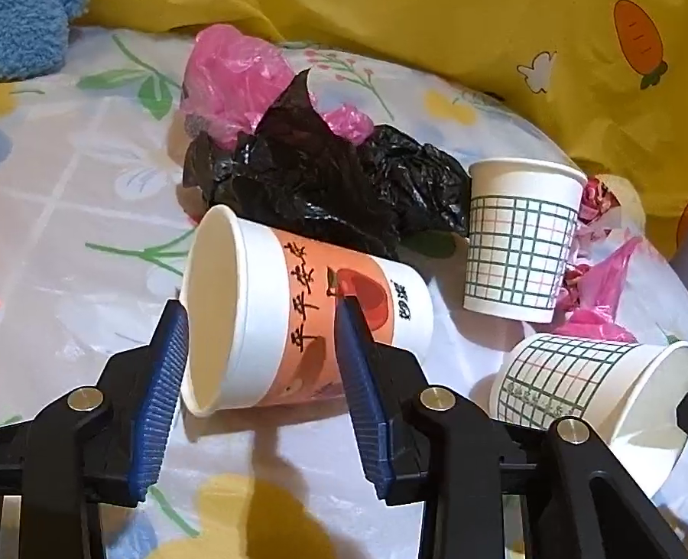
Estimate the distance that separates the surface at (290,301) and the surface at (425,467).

6.6cm

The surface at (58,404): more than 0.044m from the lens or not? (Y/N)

Y

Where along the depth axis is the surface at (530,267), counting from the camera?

21.6cm

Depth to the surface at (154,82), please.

30.9cm

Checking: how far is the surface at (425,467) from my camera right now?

7.5cm

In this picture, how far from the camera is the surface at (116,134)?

25.8cm

